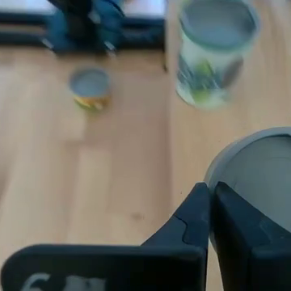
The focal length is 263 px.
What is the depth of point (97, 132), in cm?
41.3
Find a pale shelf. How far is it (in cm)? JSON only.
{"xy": [19, 162], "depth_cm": 38.2}
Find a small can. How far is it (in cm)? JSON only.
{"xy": [91, 87], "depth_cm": 41.2}
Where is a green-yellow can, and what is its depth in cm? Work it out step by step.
Pixel: (212, 49)
Edges: (179, 52), (244, 54)
Size in the image = sqrt((244 - 179)**2 + (54 - 52)**2) = 65 px
Actual size ~ 5.5 cm
Depth = focal length * actual size / size in the image = 263 * 5.5 / 65 = 22.3 cm
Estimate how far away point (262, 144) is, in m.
0.120
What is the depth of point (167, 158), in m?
0.403
